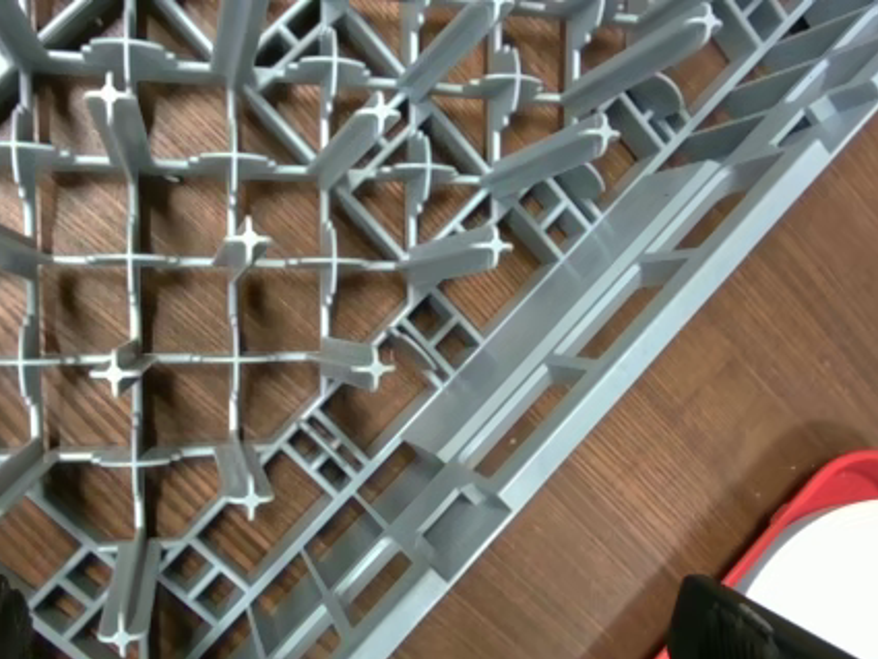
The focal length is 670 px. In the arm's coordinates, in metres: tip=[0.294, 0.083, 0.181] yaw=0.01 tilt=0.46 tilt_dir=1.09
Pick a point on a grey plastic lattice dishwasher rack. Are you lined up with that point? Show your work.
Grey plastic lattice dishwasher rack: pixel (819, 54)
Going straight down, the gripper lands at: (260, 460)
Gap right in the picture ≈ 0.236 m
Gap up in the picture ≈ 0.158 m
Picture right, in the arm's axes = (cos(yaw), sin(yaw)) = (cos(0.01), sin(0.01)) = (1.000, 0.010)
Picture up, in the arm's axes = (-sin(yaw), cos(yaw)) = (-0.010, 1.000)
Move = gap right × picture right + gap up × picture up = 0.236 × (1.000, 0.010) + 0.158 × (-0.010, 1.000) = (0.234, 0.160) m
New position = tip + move = (0.294, 0.083) + (0.234, 0.160) = (0.528, 0.243) m
Distance to move = √(0.234² + 0.160²) = 0.283 m
Lined up (within 0.02 m)? 0.283 ≥ 0.02, so no
